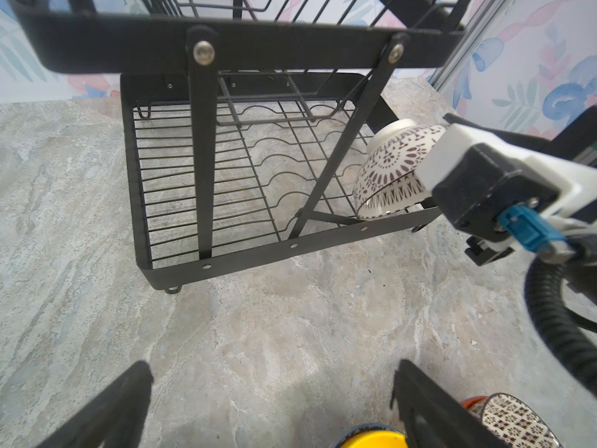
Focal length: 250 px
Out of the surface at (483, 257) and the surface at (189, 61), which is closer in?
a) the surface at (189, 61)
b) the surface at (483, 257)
a
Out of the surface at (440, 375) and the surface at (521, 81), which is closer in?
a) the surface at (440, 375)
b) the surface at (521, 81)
a
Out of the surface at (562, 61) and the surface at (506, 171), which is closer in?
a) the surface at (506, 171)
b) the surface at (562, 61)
a
